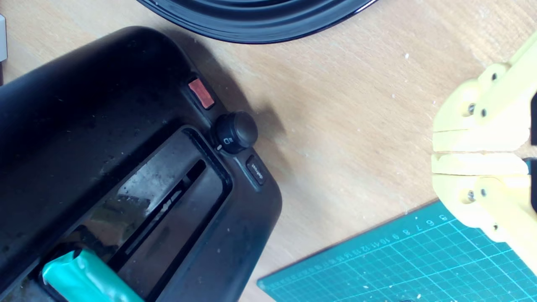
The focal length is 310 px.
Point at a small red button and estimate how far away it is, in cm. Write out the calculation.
Location: (196, 86)
Endpoints: (193, 81), (210, 106)
Size in pixels = sqrt((210 - 193)^2 + (106 - 81)^2) = 30 px
Real size ≈ 2.4 cm
Distance = focal length * real size / size in pixels = 310 * 2.4 / 30 = 24.8 cm
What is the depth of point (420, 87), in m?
0.229
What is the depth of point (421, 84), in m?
0.228
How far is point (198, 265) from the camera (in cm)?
21.4
